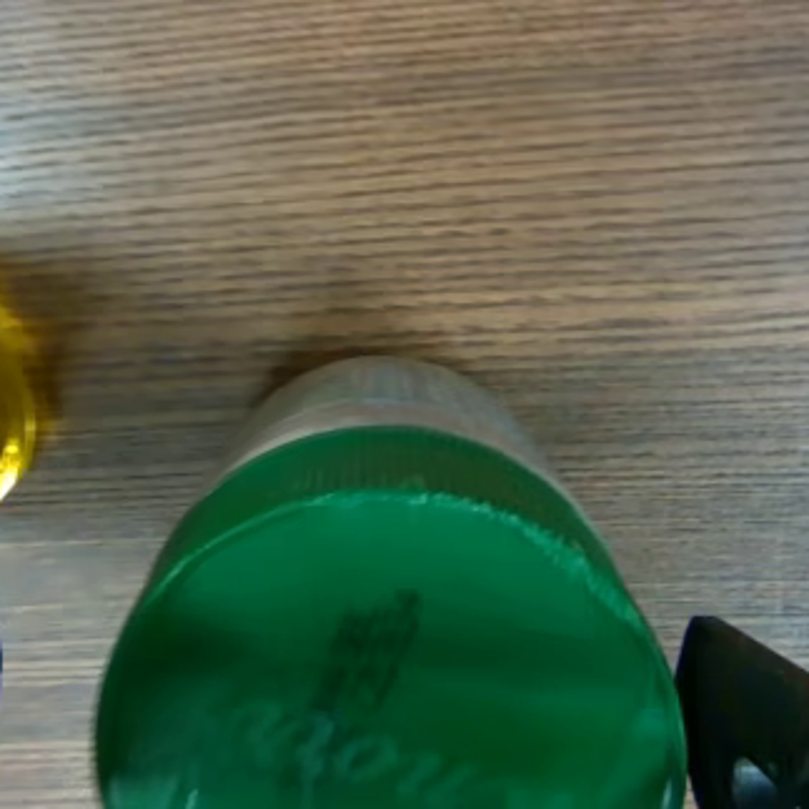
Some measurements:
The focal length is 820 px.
Lining up with the green-lidded jar — what's the left/right and up/down move for the gripper? Measure in inches.
Answer:
right: 0.2, up: 0.4
